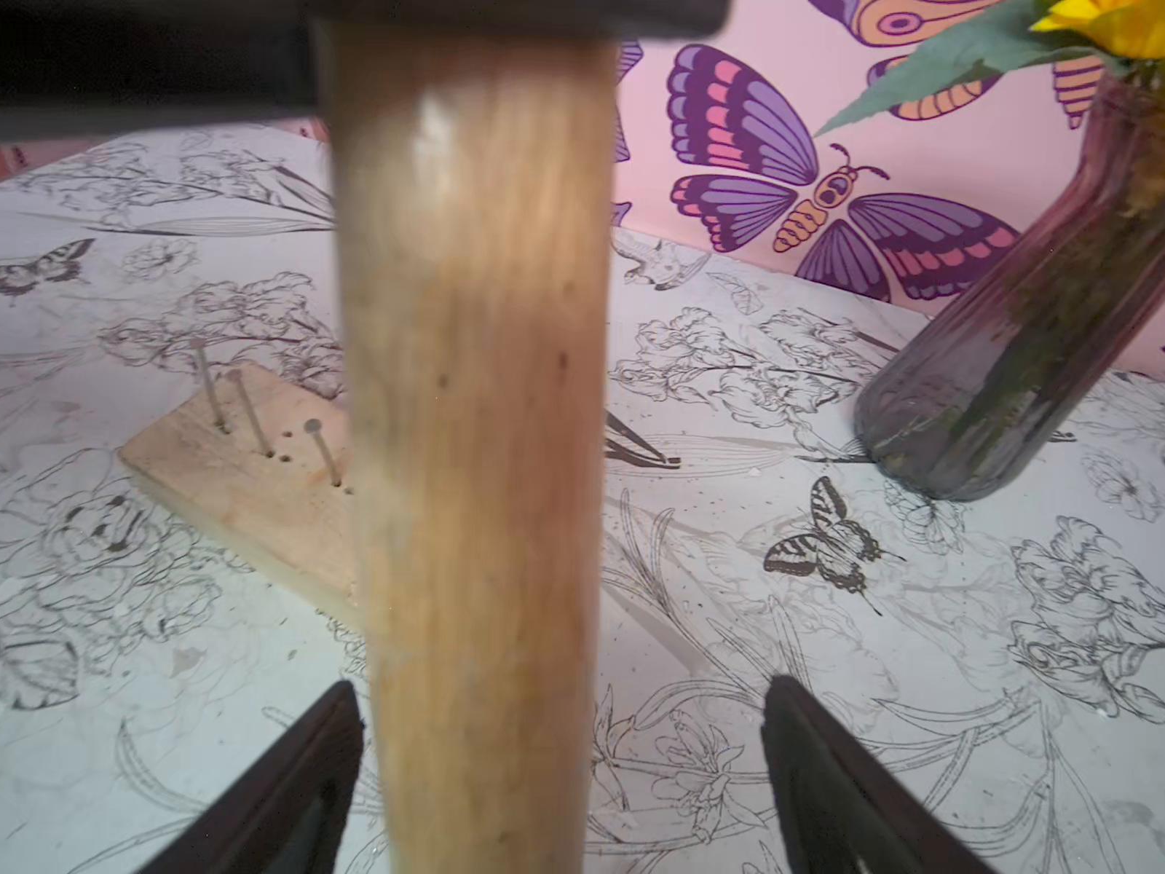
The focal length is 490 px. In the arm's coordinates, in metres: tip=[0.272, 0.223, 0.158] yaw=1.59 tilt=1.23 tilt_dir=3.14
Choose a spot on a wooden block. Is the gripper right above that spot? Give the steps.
Wooden block: pixel (266, 505)
Where the gripper would land: (566, 710)
Offset right in the picture ≈ -0.137 m
Offset up in the picture ≈ 0.109 m
Picture right, in the arm's axes = (cos(yaw), sin(yaw)) = (cos(1.59), sin(1.59)) = (-0.019, 1.000)
Picture up, in the arm's axes = (-sin(yaw), cos(yaw)) = (-1.000, -0.019)
Move = offset right × picture right + offset up × picture up = -0.137 × (-0.019, 1.000) + 0.109 × (-1.000, -0.019) = (-0.106, -0.139) m
Target = tip + move = (0.272, 0.223) + (-0.106, -0.139) = (0.166, 0.084) m
Distance to move = √((-0.106)² + (-0.139)²) = 0.175 m
Lined up (within 0.02 m)? 0.175 ≥ 0.02, so no
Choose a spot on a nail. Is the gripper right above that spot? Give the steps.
Nail: pixel (237, 377)
Where the gripper would land: (566, 710)
Offset right in the picture ≈ -0.185 m
Offset up in the picture ≈ 0.188 m
Picture right, in the arm's axes = (cos(yaw), sin(yaw)) = (cos(1.59), sin(1.59)) = (-0.019, 1.000)
Picture up, in the arm's axes = (-sin(yaw), cos(yaw)) = (-1.000, -0.019)
Move = offset right × picture right + offset up × picture up = -0.185 × (-0.019, 1.000) + 0.188 × (-1.000, -0.019) = (-0.184, -0.189) m
Target = tip + move = (0.272, 0.223) + (-0.184, -0.189) = (0.088, 0.034) m
Distance to move = √((-0.184)² + (-0.189)²) = 0.264 m
Lined up (within 0.02 m)? 0.264 ≥ 0.02, so no
